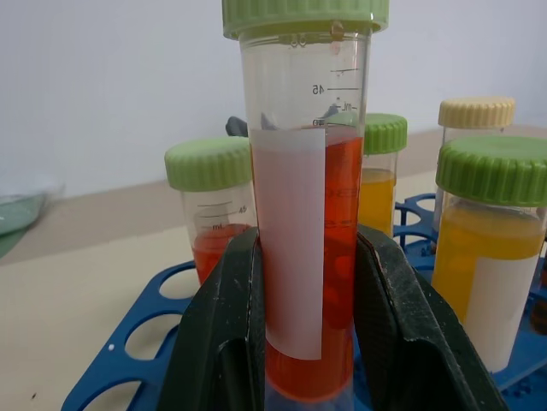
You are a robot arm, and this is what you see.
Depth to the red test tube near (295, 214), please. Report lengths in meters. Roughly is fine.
0.07
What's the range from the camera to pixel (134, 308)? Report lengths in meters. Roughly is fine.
0.16
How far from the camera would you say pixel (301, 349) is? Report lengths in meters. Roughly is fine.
0.09
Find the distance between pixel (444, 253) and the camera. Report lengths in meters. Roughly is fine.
0.11
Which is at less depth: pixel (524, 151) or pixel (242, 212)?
pixel (524, 151)
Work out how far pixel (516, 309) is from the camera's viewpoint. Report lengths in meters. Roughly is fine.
0.11
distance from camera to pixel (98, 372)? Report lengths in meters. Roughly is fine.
0.13
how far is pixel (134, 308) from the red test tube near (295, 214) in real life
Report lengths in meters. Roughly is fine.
0.12
